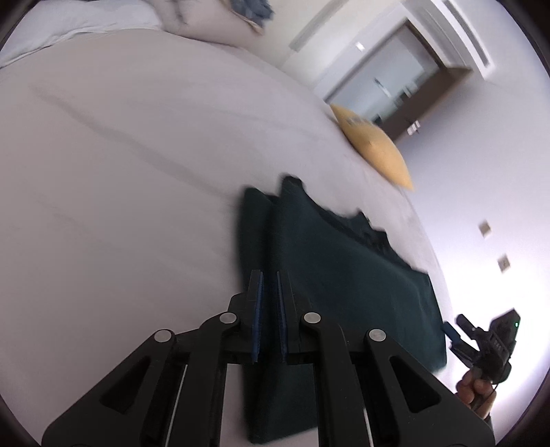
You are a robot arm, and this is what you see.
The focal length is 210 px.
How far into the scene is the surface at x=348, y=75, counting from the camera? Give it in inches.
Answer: Roughly 93.8 in
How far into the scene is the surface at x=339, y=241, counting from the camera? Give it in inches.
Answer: Roughly 11.3 in
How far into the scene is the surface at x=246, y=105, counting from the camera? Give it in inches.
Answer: Roughly 16.7 in
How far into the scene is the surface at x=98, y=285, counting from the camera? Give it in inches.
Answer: Roughly 4.1 in
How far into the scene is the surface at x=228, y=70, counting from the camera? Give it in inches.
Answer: Roughly 21.0 in
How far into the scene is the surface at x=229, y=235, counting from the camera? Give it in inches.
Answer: Roughly 8.0 in
